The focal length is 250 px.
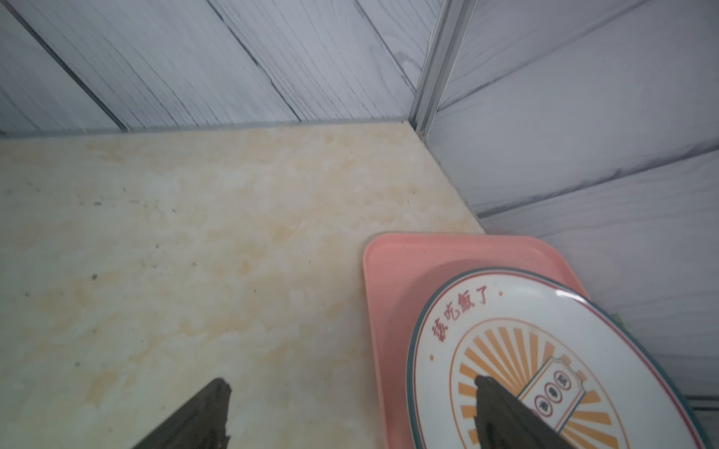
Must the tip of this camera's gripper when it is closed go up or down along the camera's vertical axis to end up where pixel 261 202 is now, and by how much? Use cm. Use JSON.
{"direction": "up", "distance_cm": 8.6}

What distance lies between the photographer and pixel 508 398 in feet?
0.26

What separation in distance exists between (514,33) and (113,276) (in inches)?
19.01

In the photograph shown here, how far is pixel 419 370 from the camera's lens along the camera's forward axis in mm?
167

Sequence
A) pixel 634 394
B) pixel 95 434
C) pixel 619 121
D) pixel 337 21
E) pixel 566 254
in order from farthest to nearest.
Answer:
pixel 337 21, pixel 566 254, pixel 619 121, pixel 634 394, pixel 95 434

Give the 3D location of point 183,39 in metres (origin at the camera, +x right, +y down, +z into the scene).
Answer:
(-0.198, -0.215, 0.291)

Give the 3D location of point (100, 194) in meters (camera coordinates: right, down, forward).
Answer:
(-0.249, -0.041, 0.247)

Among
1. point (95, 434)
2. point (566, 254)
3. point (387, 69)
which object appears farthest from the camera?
point (387, 69)

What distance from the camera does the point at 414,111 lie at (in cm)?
43.3

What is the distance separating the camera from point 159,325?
0.19m

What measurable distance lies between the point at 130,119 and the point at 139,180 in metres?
0.13

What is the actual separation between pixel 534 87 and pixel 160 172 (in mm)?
432

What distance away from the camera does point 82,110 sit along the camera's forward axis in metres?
0.31

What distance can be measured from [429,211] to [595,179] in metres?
0.16

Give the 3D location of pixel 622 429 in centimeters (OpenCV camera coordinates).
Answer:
(17.6, 11.6, 16.5)

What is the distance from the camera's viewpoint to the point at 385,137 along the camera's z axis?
1.196 ft

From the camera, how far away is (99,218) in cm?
23.2

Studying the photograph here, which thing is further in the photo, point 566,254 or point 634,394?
point 566,254

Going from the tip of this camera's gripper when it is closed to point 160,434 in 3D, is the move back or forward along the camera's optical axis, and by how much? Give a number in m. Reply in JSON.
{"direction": "back", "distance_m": 0.029}

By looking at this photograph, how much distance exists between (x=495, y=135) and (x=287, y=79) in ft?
0.97

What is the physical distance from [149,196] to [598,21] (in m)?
0.46

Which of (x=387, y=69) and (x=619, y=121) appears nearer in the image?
(x=619, y=121)

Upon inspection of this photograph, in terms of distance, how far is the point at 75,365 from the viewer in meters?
0.17

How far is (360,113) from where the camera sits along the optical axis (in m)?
0.41

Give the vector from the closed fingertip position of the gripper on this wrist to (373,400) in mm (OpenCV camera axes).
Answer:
(13, 55, 81)

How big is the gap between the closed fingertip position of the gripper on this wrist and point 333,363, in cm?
10.0
